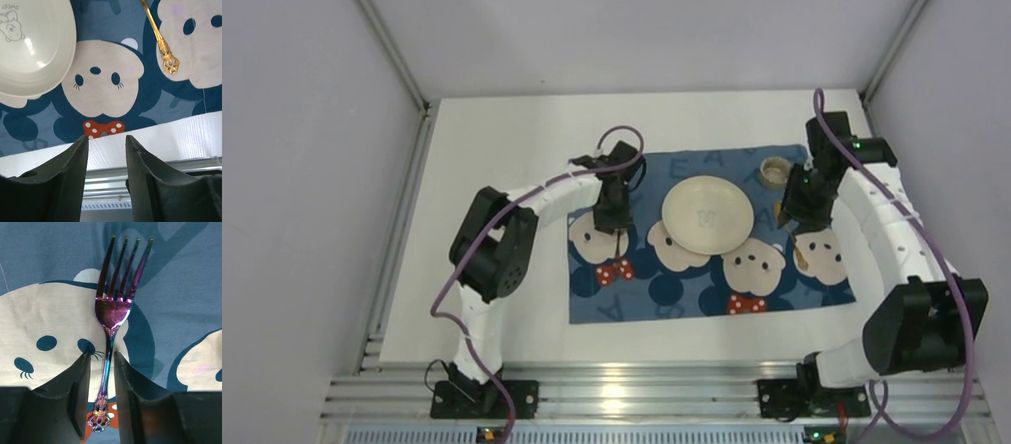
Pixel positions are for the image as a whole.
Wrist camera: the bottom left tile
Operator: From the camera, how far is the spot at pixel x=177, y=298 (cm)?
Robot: The spot at pixel x=177, y=298 sits about 12.4 cm away.
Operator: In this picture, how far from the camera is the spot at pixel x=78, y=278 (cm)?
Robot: Around 11.0 cm.
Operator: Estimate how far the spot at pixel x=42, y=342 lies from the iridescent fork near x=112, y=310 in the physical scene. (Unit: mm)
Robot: About 58 mm.
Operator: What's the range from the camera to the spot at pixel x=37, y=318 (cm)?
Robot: Somewhere near 12.2 cm.
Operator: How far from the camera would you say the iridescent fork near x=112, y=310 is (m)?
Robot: About 0.119 m from the camera.
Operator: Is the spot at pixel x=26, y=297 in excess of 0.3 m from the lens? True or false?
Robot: false
